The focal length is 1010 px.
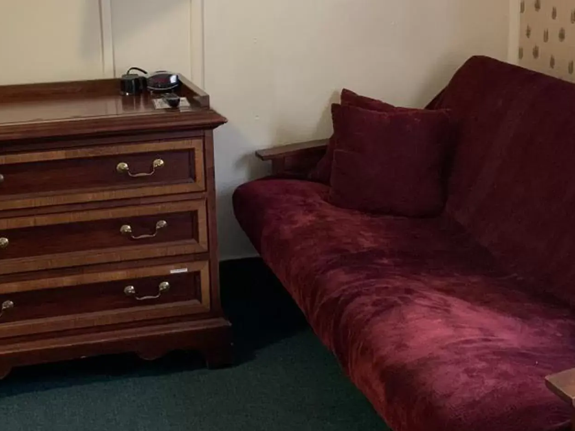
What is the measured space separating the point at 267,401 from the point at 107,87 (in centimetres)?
130

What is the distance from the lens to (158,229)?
331cm

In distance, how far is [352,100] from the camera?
12.6ft

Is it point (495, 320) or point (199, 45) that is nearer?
point (495, 320)

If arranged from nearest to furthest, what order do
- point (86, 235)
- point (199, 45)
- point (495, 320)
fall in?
point (495, 320)
point (86, 235)
point (199, 45)

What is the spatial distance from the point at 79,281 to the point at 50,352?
0.80 ft

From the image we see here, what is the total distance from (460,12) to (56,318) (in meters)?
2.02

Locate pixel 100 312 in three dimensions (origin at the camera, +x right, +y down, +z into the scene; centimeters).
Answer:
(-62, 32, 332)

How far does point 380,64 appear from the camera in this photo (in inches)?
159

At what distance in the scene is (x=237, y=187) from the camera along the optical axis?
399cm

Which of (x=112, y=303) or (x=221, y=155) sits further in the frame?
(x=221, y=155)

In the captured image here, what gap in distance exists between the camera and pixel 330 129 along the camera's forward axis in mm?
4069

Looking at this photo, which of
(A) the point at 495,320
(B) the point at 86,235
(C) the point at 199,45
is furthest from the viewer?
(C) the point at 199,45

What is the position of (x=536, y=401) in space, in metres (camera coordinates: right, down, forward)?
(0.54, 0.40, 2.26)

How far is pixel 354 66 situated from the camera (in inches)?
158

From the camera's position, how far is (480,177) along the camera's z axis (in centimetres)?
351

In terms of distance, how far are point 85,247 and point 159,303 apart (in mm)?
322

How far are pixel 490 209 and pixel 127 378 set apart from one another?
133 centimetres

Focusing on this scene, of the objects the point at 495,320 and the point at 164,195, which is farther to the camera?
the point at 164,195

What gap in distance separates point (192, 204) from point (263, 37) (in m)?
0.89

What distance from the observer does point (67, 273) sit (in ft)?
10.7

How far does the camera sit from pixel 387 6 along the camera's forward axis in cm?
399

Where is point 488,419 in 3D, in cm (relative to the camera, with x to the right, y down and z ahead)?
(43, 43, 223)
